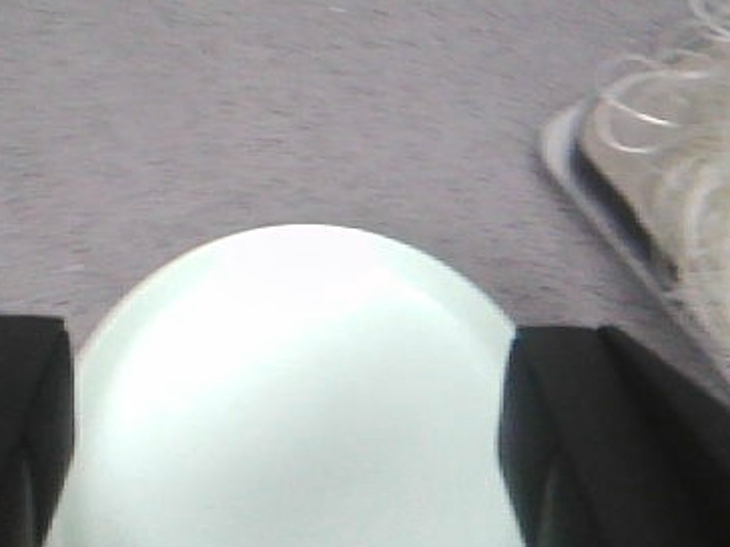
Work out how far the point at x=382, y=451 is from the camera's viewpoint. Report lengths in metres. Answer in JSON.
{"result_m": 0.376}
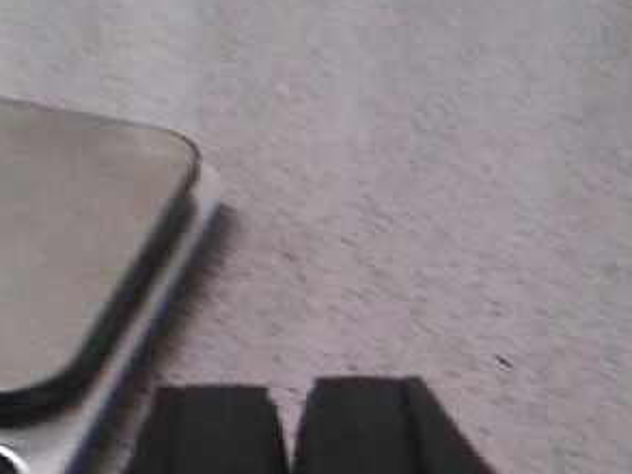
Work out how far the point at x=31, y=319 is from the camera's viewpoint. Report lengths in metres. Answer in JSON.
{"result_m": 0.300}
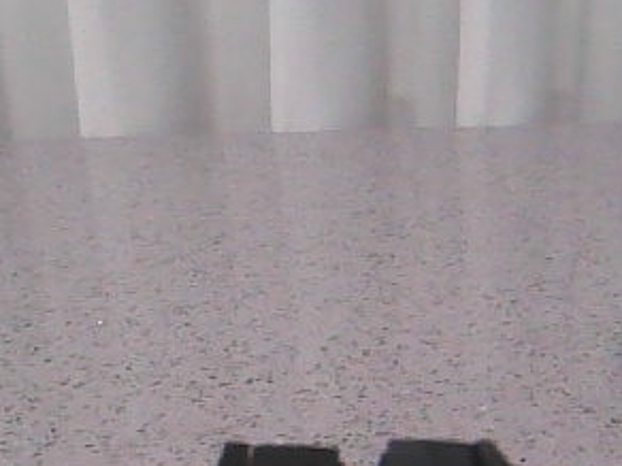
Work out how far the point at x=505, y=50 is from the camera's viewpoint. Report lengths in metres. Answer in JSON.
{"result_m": 0.688}
